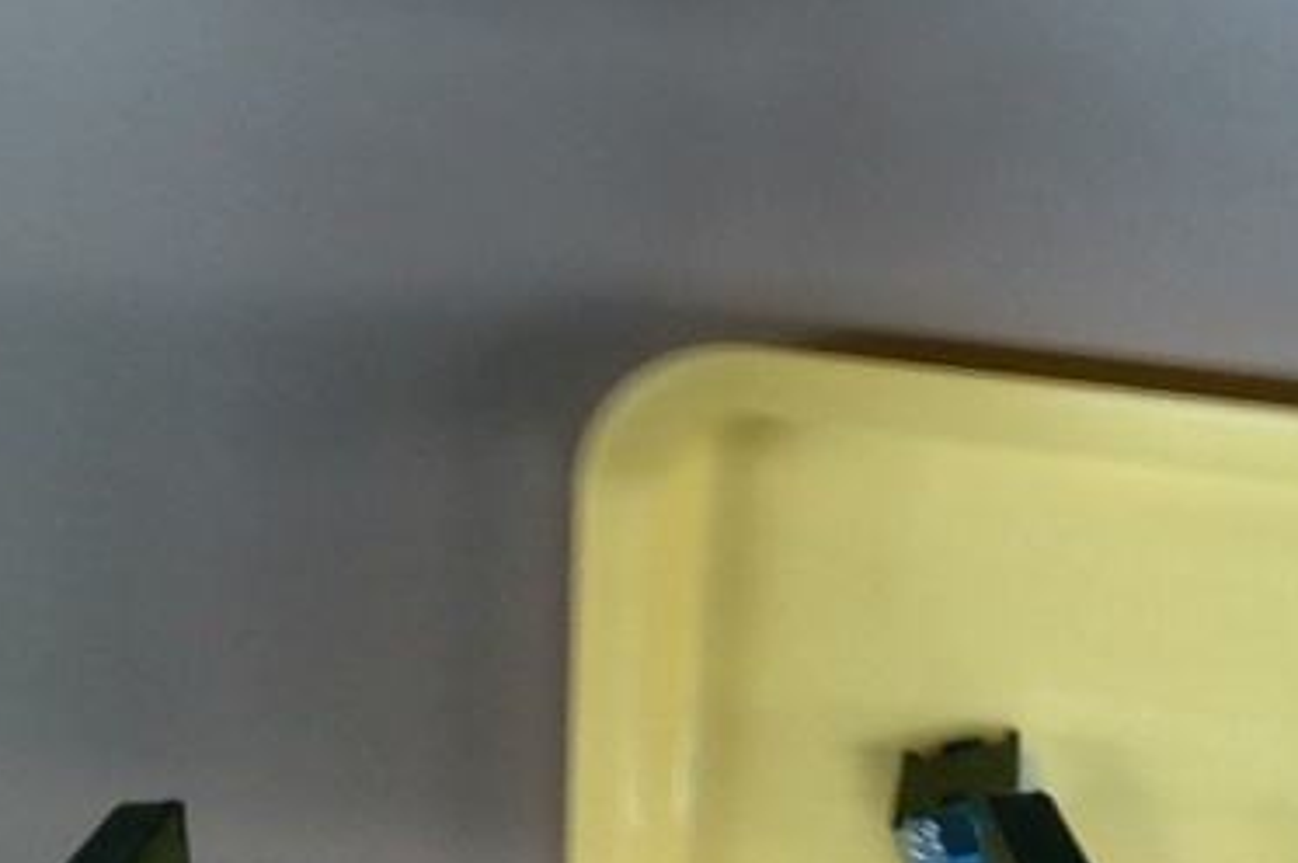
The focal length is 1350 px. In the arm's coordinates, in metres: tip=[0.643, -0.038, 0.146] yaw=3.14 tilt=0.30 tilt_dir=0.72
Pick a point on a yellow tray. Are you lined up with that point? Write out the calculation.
Yellow tray: pixel (1282, 645)
Where the gripper would land: (770, 394)
Error right in the picture ≈ 0.116 m
Error up in the picture ≈ -0.053 m
Picture right, in the arm's axes = (cos(yaw), sin(yaw)) = (cos(3.14), sin(3.14)) = (-1.000, 0.002)
Picture up, in the arm's axes = (-sin(yaw), cos(yaw)) = (-0.002, -1.000)
Move = error right × picture right + error up × picture up = 0.116 × (-1.000, 0.002) + (-0.053) × (-0.002, -1.000) = (-0.116, 0.053) m
Target = tip + move = (0.643, -0.038) + (-0.116, 0.053) = (0.527, 0.015) m
Distance to move = √((-0.116)² + 0.053²) = 0.128 m
Lined up (within 0.02 m)? 0.128 ≥ 0.02, so no
